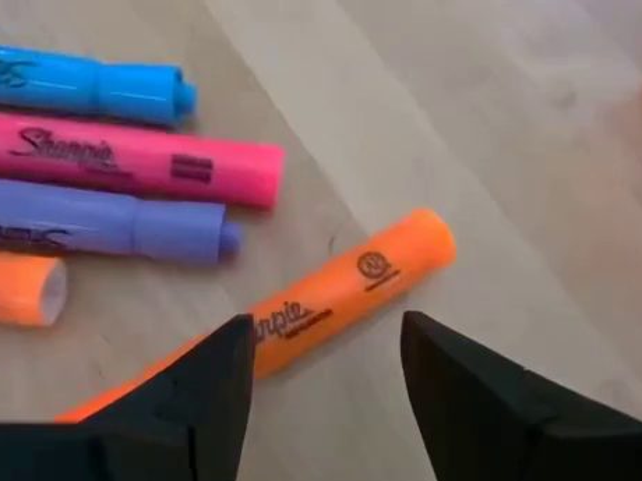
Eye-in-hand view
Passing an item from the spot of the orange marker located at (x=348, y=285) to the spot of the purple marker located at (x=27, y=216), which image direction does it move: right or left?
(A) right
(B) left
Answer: (B)
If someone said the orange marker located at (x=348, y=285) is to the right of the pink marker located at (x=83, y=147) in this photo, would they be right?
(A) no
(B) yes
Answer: (B)
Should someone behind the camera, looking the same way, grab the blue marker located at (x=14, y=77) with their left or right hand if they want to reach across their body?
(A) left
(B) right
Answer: (B)
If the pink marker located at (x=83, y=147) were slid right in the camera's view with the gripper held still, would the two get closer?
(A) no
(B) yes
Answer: (B)
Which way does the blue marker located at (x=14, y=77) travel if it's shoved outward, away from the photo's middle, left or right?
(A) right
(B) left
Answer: (B)
